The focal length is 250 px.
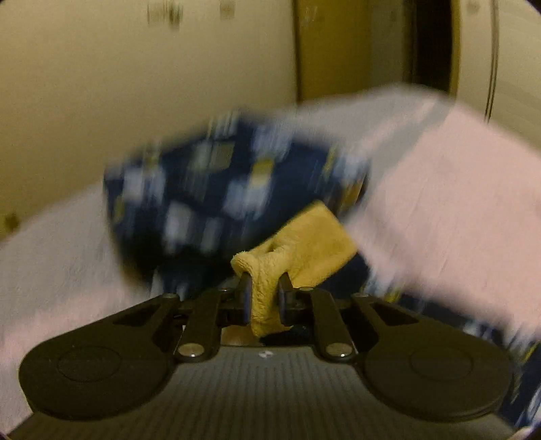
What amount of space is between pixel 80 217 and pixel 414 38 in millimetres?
2924

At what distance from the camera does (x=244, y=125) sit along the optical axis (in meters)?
0.36

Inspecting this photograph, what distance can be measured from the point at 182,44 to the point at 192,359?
132.2cm

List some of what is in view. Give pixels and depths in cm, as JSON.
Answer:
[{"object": "bed", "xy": [456, 203], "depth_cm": 30.5}, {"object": "blurred navy patterned sleeve", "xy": [230, 183], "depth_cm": 24.6}]

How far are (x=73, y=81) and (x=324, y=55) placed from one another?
144.4cm

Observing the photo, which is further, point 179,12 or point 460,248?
point 179,12

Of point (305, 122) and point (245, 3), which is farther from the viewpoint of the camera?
point (245, 3)

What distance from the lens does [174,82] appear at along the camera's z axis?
106.0 centimetres

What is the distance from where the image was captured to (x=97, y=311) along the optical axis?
0.593ft

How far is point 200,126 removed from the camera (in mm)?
1266

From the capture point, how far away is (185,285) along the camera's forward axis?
18.3cm

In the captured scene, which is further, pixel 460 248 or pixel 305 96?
pixel 305 96

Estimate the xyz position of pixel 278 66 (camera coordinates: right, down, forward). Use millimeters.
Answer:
(80, -921, 1327)

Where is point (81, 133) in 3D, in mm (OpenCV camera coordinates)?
(-828, -401, 897)

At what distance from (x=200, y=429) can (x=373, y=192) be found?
1.125ft

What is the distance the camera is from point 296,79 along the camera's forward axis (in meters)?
1.46

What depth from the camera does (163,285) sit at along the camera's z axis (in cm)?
18.1

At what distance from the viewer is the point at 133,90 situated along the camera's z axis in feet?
3.14
